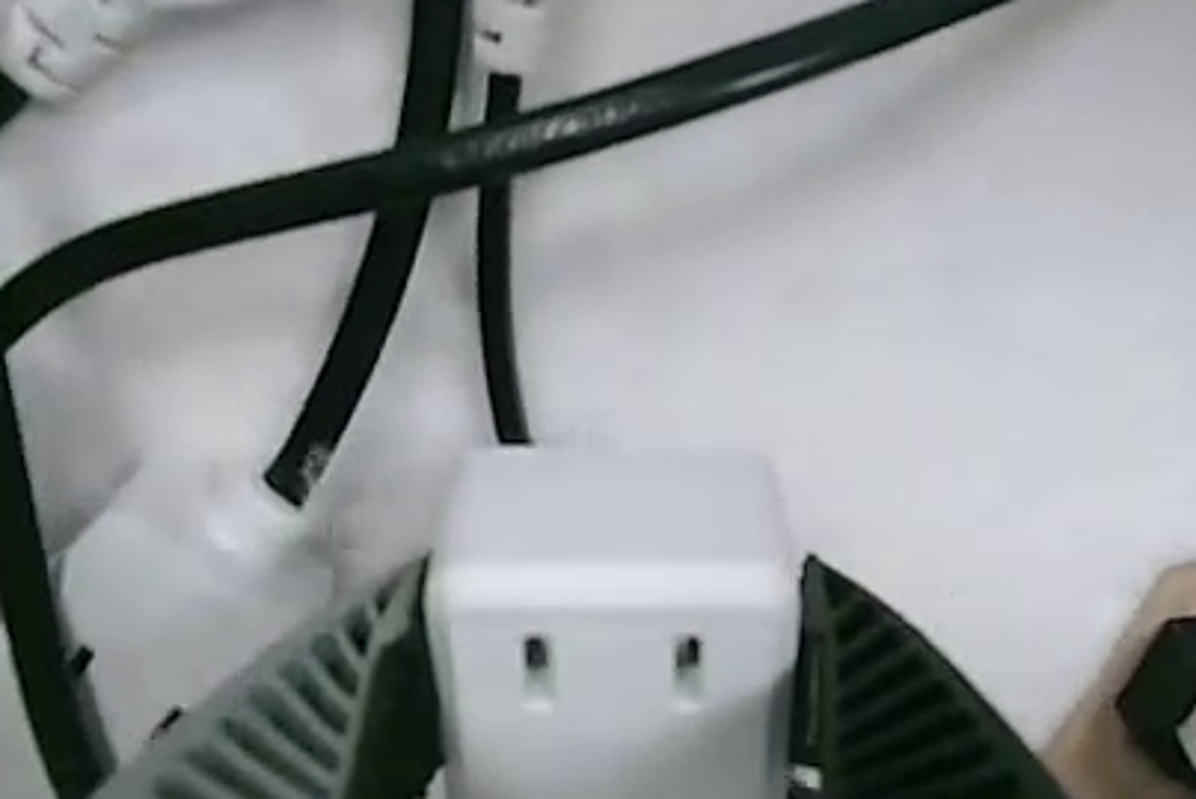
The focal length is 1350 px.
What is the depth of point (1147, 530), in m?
0.152
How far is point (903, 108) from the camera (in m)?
0.132
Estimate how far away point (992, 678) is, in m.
0.160
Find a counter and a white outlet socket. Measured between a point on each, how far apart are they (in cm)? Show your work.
Counter: pixel (1164, 242), depth ~ 13.8 cm
White outlet socket: pixel (606, 761), depth ~ 11.5 cm
Offset in the image plane ~ 7.4 cm
Depth offset = 13.8 - 11.5 = 2.3 cm
Straight-line distance = sqrt(offset in the image plane**2 + depth offset**2) = sqrt(7.4**2 + 2.3**2) = 7.7 cm
